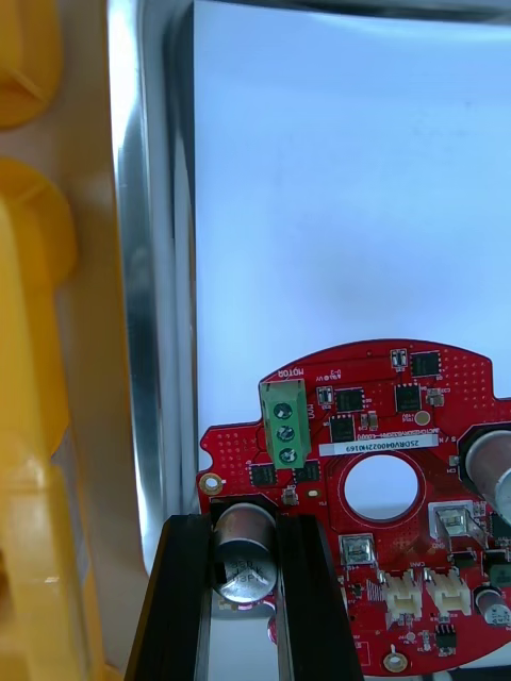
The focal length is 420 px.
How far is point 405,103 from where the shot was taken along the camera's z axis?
150 millimetres

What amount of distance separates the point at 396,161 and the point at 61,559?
0.570 feet

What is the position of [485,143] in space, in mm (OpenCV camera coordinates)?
(91, -71, 156)

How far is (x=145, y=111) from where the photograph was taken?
0.13m

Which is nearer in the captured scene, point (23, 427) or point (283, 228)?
point (23, 427)

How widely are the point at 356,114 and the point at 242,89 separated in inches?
1.64

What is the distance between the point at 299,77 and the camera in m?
0.14

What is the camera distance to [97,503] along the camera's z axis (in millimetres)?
189

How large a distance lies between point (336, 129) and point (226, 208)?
0.161 feet

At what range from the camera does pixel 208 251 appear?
160 mm

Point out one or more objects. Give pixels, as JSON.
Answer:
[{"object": "board", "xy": [357, 403]}]

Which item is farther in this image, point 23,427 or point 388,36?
point 388,36

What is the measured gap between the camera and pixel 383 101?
0.15 metres

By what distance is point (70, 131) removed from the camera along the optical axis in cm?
14.6

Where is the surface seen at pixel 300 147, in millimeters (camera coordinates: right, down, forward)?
(20, -66, 151)

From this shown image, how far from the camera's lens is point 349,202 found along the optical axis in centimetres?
15.9

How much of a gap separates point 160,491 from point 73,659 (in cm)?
5.8

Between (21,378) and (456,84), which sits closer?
(21,378)
